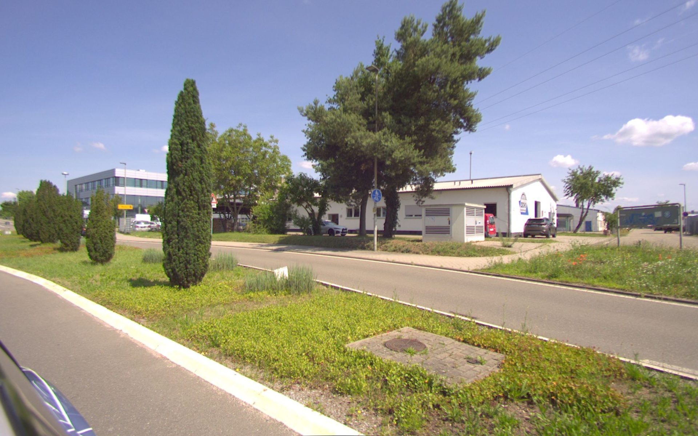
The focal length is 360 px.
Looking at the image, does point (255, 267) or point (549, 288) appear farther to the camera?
point (255, 267)

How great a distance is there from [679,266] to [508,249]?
21.9 ft

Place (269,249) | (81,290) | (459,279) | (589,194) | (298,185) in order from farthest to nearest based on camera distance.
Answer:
(589,194), (298,185), (269,249), (459,279), (81,290)

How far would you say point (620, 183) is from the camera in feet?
126

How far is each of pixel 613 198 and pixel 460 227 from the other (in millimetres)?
33385

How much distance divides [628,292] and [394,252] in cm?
939

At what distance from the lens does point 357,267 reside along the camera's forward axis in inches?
463

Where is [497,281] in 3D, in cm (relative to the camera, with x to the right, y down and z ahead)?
(373, 152, 881)

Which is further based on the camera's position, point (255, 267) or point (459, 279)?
point (255, 267)

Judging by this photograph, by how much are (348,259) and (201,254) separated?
735cm

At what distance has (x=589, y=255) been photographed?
10419 millimetres

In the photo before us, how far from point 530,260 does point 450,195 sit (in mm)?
22574

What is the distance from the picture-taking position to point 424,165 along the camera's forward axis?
15949 millimetres

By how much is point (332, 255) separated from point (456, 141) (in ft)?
28.4

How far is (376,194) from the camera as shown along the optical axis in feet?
54.2

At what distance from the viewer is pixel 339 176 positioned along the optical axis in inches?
698

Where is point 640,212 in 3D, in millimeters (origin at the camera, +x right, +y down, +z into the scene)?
(8950, -130, 10932)

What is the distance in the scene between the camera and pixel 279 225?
98.7 feet

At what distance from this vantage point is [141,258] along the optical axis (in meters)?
14.7

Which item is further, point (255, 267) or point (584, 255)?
point (255, 267)

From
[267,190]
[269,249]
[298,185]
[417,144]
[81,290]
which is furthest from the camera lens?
[267,190]

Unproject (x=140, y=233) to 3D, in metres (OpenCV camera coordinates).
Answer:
(-21.07, 1.64, 37.56)

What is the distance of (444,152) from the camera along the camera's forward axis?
17353 mm
